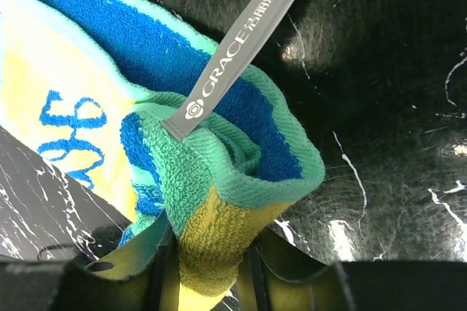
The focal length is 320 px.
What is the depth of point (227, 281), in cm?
11.3
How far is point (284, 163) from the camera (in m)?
0.10
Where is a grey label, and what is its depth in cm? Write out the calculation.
Position in the image: (233, 42)
Endpoints: (222, 41), (250, 62)
Apparent span = sqrt((250 - 222)**2 + (62 - 41)**2) = 35 px
Real span ~ 1.2 cm
Depth = focal length * real span / apparent span = 320 * 1.2 / 35 = 11.0 cm
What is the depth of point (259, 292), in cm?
6.2
